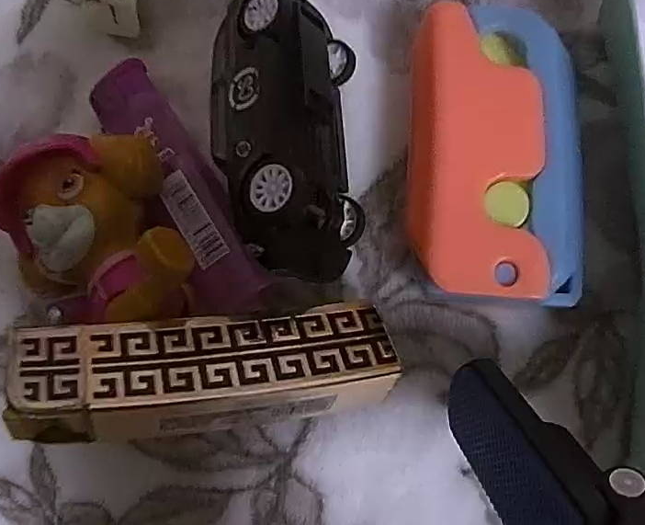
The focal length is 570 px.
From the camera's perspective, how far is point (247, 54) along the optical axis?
4.77 inches

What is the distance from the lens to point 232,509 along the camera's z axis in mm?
132

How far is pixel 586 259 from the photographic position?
12.8 cm

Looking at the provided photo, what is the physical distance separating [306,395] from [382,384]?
17mm

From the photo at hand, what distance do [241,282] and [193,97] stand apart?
0.059 metres

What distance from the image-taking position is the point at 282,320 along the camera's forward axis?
0.386 feet

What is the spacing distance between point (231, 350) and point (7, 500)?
0.098m

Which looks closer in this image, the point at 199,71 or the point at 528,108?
the point at 528,108

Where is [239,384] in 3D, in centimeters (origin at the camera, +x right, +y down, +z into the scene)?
(-1.5, 2.3, 10.6)

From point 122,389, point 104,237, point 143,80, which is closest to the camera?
point 122,389

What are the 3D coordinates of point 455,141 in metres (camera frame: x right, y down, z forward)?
(0.029, -0.025, 0.118)

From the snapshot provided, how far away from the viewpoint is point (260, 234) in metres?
0.113

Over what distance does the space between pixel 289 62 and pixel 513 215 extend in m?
0.059

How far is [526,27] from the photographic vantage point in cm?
12.1

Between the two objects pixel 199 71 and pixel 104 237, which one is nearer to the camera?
pixel 104 237

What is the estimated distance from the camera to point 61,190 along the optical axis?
120mm

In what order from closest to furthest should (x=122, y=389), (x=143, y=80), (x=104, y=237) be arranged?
(x=122, y=389) < (x=104, y=237) < (x=143, y=80)

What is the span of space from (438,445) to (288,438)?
36mm

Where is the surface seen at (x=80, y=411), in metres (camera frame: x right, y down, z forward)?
(-0.043, 0.028, 0.094)

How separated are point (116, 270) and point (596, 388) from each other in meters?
0.116

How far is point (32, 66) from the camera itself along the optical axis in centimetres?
16.8

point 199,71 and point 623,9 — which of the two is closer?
point 623,9

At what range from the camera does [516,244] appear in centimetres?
11.3
